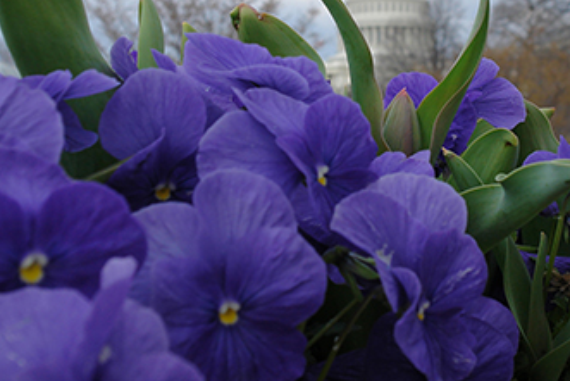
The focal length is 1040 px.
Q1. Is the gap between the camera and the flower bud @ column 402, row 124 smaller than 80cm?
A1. Yes.

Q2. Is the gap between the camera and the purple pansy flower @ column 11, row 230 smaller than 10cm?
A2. No.

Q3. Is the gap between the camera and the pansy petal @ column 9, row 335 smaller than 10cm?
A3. No.

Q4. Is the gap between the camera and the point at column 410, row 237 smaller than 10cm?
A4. No.

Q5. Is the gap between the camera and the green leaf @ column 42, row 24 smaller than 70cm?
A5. Yes.

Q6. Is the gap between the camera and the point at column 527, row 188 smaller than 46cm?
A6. Yes.

